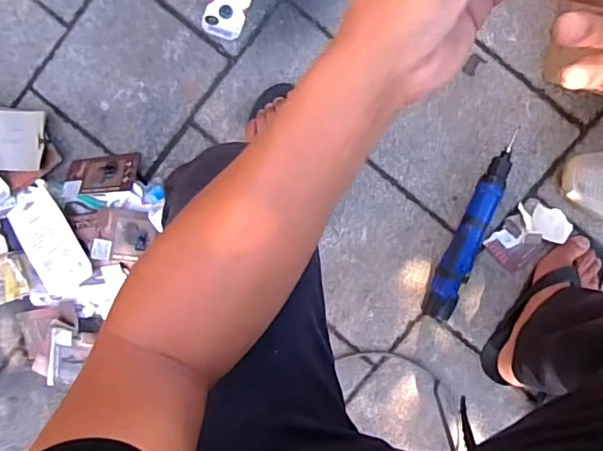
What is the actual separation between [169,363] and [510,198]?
27.49 inches

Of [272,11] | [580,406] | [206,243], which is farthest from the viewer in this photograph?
[272,11]

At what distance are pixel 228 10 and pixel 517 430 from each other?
72.2 centimetres

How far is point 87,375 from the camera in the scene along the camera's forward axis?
13.06 inches

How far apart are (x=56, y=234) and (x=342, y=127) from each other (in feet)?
2.285

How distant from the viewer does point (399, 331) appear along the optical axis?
2.971ft

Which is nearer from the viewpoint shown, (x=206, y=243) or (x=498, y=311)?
(x=206, y=243)

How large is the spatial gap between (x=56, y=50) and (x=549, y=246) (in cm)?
85.3

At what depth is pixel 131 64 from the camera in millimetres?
901

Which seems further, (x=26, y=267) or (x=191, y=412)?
(x=26, y=267)

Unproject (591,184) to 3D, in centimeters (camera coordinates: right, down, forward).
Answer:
(43.3, -6.1, 82.1)

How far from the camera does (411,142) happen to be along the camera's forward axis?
880mm

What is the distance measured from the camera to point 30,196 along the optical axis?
0.901 m

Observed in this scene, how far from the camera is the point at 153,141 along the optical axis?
2.980ft

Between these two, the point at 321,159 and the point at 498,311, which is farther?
the point at 498,311

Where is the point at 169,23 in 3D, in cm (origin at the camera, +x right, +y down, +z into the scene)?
(-21.2, -32.6, 88.7)

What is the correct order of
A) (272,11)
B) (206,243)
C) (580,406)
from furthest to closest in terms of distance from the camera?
(272,11)
(580,406)
(206,243)

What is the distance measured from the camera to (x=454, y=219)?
890 millimetres

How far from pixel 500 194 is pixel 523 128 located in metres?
0.114

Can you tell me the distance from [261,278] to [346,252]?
0.568 m

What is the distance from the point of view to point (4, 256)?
911mm

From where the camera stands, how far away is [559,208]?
2.819ft

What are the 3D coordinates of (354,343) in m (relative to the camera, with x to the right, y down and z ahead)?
(0.088, 0.195, 0.913)
